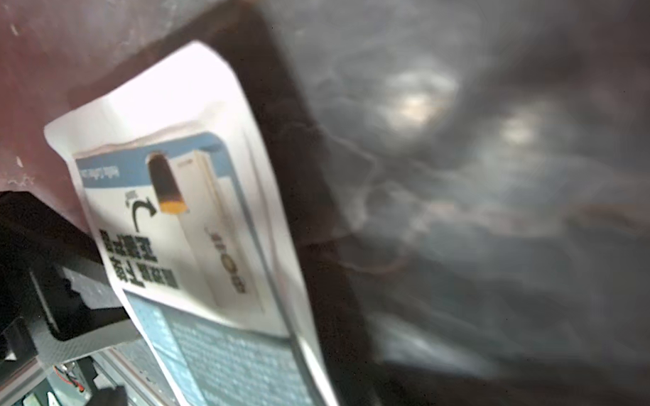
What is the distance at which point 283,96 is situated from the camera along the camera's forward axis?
3.08 inches

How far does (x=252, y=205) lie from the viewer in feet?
0.281

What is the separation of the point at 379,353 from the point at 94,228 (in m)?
0.088

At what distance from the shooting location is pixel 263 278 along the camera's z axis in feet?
0.301

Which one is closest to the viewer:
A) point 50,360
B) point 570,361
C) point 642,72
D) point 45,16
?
point 642,72

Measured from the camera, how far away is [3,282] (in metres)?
0.166

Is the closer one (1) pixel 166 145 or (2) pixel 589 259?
(2) pixel 589 259

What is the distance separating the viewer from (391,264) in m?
0.083

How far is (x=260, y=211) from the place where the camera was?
8.6 centimetres

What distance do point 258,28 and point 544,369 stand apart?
0.061 m

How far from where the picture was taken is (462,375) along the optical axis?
0.085 metres

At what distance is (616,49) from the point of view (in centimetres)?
4.8

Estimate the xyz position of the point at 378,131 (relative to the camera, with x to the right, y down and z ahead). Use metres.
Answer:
(0.007, -0.010, 0.070)

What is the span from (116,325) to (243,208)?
4.13 inches

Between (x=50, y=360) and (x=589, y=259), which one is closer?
(x=589, y=259)

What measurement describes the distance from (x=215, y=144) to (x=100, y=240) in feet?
0.233

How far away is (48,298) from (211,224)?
110 mm

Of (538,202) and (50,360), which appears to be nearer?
(538,202)

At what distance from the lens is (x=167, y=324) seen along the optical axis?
0.128m

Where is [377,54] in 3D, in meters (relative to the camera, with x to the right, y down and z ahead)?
(0.006, -0.018, 0.063)

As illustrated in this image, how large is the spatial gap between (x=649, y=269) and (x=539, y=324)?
1.6 cm

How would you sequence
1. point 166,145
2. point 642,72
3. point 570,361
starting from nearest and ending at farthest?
point 642,72 < point 570,361 < point 166,145

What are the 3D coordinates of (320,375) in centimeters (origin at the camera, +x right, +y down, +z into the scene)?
(-0.2, 3.0, 9.7)
